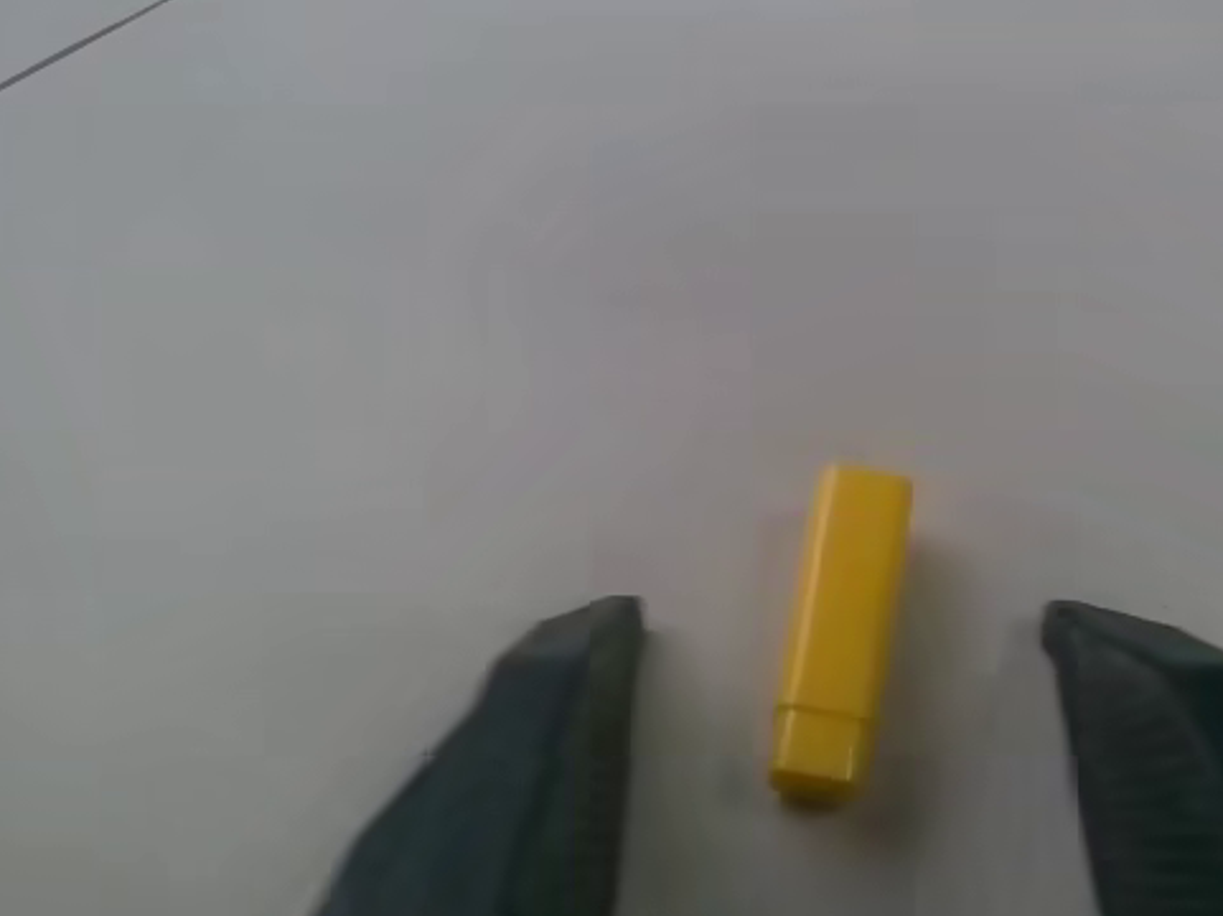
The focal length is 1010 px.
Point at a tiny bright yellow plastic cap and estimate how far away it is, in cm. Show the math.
Pixel: (840, 624)
Endpoints: (811, 806), (868, 469)
Span in the image = √((868 − 811)² + (806 − 469)²) = 342 px
Physical span ≈ 3.4 cm
Depth = focal length × physical span ÷ span in the image = 1010 × 3.4 ÷ 342 = 10.0 cm
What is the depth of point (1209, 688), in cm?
7.6
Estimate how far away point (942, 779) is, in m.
0.098
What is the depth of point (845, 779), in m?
0.090
